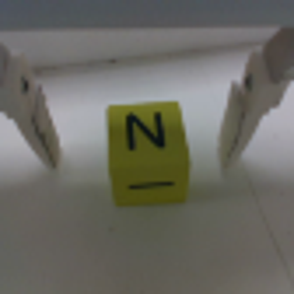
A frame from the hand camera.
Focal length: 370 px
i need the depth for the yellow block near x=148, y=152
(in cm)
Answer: Estimated at 14.9 cm.
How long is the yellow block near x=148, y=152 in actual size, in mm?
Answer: close to 44 mm
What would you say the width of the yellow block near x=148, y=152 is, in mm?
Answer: It measures about 31 mm.
